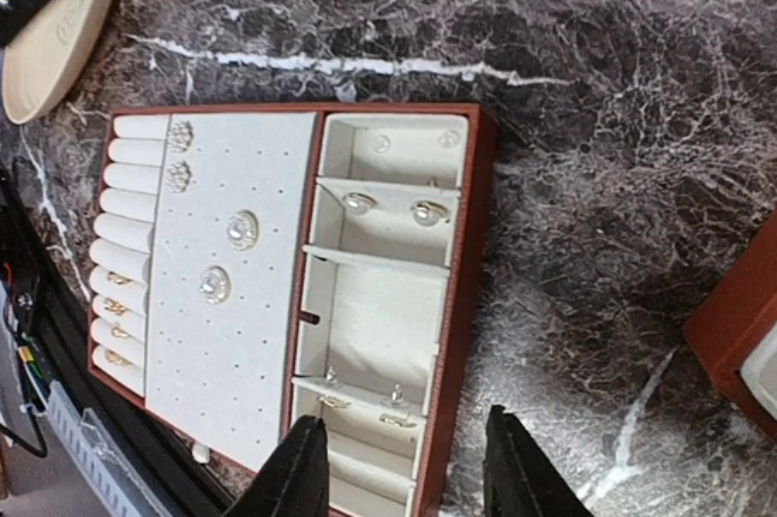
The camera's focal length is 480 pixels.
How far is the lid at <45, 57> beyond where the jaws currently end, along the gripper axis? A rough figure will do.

Looks like 0.29 m.

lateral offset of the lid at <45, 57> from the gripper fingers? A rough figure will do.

It's 0.32 m left.

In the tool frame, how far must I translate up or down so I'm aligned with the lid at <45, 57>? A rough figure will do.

Move 0.05 m up.

